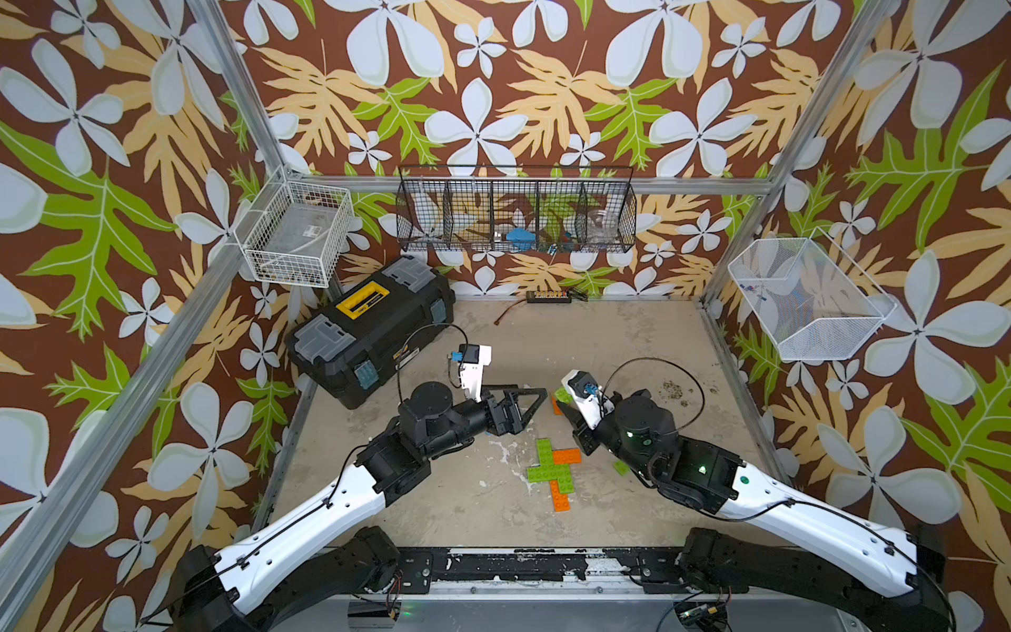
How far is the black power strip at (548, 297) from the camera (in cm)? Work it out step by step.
Physical span ≈ 14.2 cm
Opposite edges: (525, 297), (570, 297)
Span in pixels = 570 - 525 = 45 px
Focal length ≈ 390 px
Depth = focal length * physical span / span in pixels = 390 * 14.2 / 45 = 123.1 cm
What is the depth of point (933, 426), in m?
0.591
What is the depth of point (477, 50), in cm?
74.6
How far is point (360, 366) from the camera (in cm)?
90.3
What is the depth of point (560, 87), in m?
0.795
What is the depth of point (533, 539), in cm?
80.1
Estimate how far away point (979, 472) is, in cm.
53.3
